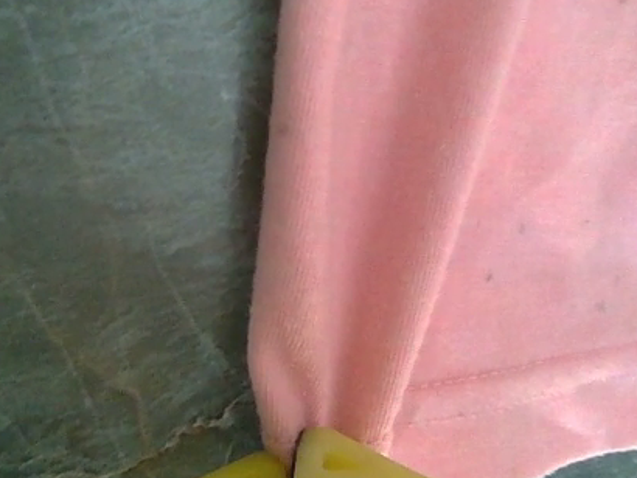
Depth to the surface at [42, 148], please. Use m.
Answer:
0.070 m, roughly.
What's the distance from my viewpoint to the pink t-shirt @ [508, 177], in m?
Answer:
It's about 0.106 m away.
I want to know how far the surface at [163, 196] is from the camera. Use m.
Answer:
It's roughly 0.079 m from the lens.
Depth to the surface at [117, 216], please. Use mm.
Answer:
77 mm, roughly.
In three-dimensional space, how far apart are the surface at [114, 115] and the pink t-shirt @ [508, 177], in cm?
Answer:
Close to 6.6 cm.
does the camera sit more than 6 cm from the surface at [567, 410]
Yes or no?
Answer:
Yes.
